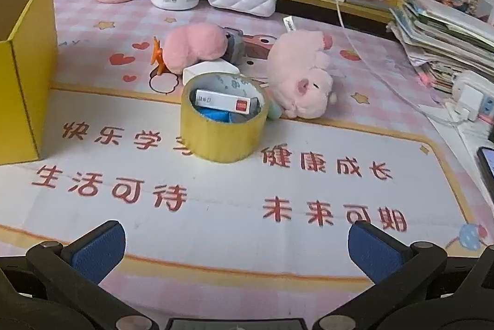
- the tape located at (214, 141) width estimate: 76mm
- nearest to cam (the pink plush located at (189, 45)|the tape located at (214, 141)): The tape
- max dimension of the pink plush located at (189, 45): 77mm
